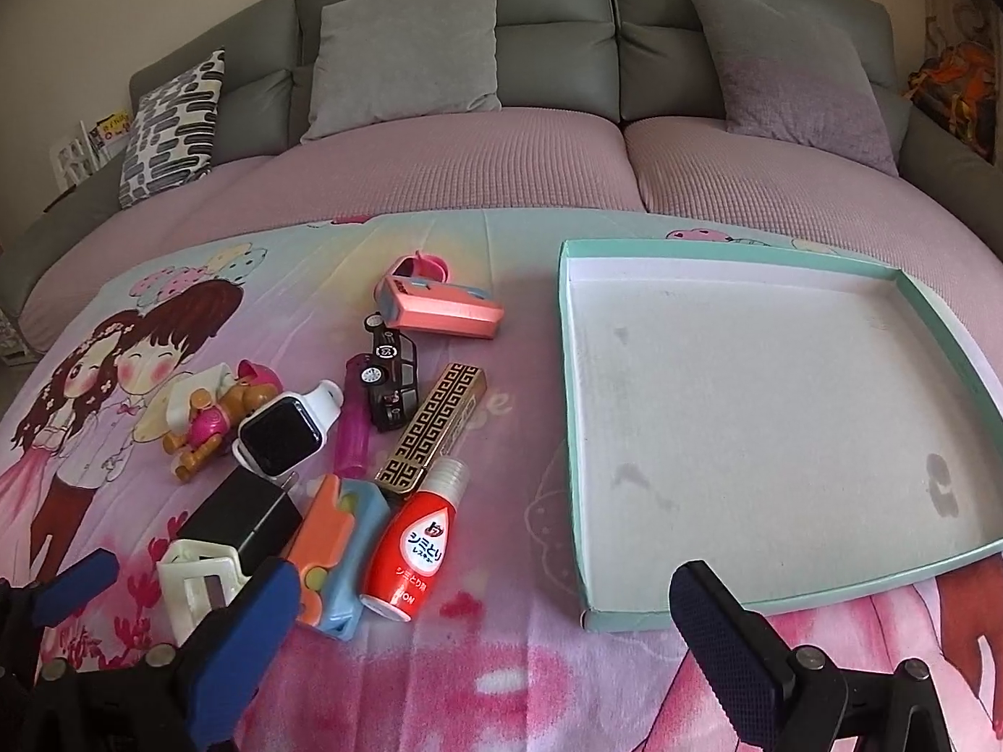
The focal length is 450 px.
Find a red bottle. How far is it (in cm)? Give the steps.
Location: (410, 548)
Edge pixels: (389, 523), (445, 550)
Size in pixels = sqrt((445 - 389)^2 + (550 - 523)^2) = 62 px
True size ≈ 2.5 cm
Distance from the camera = focal length * true size / size in pixels = 450 * 2.5 / 62 = 18.1 cm
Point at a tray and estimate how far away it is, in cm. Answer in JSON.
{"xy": [797, 421], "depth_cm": 19.3}
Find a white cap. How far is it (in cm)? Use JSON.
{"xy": [446, 477], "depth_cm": 19.2}
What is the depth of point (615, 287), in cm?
27.7
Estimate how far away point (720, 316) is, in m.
0.248
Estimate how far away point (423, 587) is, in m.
0.166
